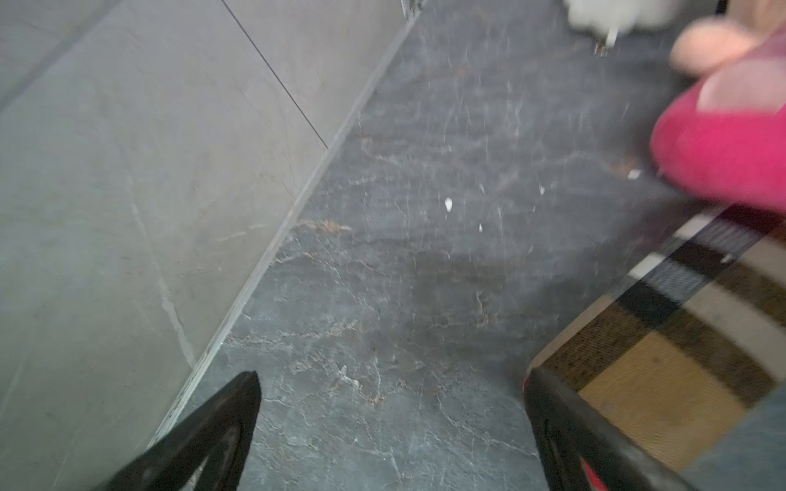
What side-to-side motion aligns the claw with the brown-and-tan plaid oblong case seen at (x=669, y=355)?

right by 0.125 m

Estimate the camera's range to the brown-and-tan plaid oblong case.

0.123 m

